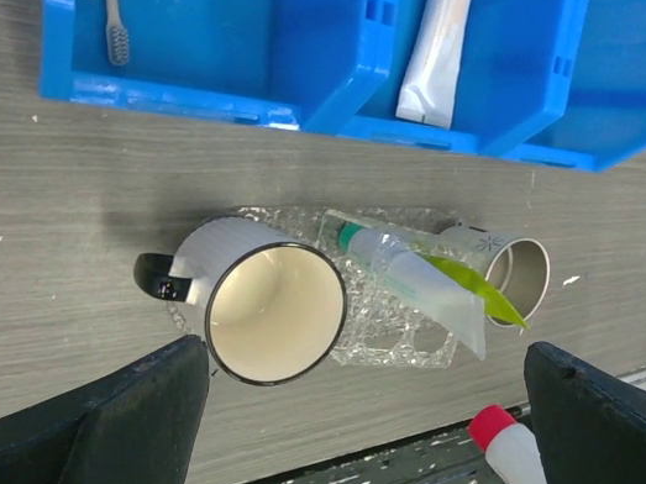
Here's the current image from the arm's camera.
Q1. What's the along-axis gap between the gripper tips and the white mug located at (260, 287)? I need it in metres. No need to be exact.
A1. around 0.18 m

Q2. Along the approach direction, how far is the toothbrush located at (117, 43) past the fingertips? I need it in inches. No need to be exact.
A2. around 9 in

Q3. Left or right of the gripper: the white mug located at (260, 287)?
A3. left

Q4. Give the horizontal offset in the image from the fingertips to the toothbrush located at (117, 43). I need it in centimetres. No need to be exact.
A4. left: 15 cm

